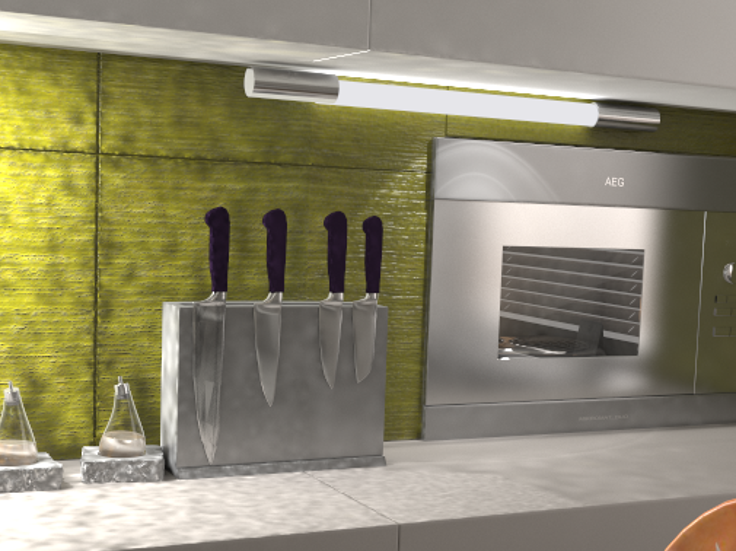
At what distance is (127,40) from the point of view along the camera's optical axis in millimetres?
1601

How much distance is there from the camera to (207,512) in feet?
4.97

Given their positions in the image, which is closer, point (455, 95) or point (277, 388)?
point (277, 388)

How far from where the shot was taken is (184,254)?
1834 millimetres

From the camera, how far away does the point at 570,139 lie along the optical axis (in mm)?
2080

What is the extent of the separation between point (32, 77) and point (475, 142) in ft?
2.13

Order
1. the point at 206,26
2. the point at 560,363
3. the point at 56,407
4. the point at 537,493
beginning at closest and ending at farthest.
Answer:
the point at 206,26
the point at 537,493
the point at 56,407
the point at 560,363

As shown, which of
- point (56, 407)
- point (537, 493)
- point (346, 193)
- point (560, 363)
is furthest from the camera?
point (560, 363)

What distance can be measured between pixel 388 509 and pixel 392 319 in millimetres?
476

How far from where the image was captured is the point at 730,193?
2.20 m

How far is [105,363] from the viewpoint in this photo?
5.90 ft

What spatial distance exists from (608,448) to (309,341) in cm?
53

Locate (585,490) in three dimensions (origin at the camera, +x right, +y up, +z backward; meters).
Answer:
(0.29, -0.28, -1.68)

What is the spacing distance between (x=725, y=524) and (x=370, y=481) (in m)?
1.08

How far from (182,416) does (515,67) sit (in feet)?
2.04

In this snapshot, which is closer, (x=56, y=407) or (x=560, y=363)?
(x=56, y=407)

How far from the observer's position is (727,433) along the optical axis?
214cm

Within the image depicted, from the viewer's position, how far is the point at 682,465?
6.09 feet

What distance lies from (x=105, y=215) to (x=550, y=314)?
720mm

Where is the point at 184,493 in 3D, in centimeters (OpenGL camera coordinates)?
(-22, -27, -161)

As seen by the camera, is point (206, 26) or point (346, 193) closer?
point (206, 26)

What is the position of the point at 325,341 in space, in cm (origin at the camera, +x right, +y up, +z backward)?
(-6, -9, -176)

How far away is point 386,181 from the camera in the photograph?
1.95 m
